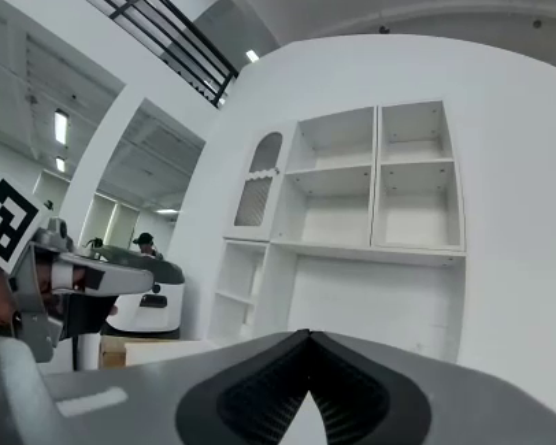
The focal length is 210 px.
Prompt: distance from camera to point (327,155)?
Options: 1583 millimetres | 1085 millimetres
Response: 1085 millimetres

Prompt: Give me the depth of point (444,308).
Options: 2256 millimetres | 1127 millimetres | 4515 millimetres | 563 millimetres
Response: 563 millimetres

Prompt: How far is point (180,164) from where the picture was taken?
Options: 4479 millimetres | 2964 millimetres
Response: 2964 millimetres

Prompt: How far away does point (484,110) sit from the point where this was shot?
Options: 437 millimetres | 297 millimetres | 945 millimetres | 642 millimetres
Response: 642 millimetres

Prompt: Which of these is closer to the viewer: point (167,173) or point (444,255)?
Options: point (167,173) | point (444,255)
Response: point (444,255)

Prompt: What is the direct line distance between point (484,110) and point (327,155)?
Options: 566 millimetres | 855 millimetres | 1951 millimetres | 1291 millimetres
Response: 855 millimetres

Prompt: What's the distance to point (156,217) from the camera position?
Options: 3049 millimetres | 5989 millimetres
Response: 5989 millimetres

